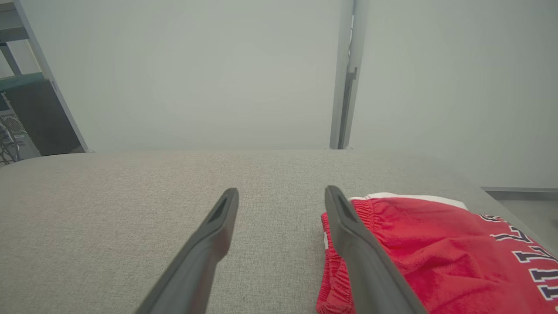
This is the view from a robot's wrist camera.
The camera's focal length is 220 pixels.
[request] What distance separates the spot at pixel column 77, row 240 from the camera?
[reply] 26.3 centimeters
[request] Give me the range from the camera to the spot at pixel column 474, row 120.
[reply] 66.9 centimeters
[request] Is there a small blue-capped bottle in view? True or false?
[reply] False
